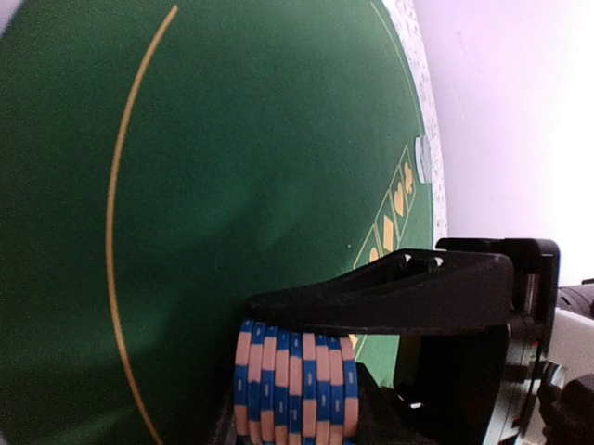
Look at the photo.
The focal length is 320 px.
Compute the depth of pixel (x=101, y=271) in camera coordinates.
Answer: About 6 cm
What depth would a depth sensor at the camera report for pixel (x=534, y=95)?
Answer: About 49 cm
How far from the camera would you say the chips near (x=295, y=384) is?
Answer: About 7 cm
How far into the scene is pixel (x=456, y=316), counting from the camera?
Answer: About 8 cm
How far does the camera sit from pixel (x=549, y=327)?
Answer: About 8 cm
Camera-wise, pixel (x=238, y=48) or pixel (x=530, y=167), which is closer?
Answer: Pixel (x=238, y=48)
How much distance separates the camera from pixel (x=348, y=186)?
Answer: About 17 cm
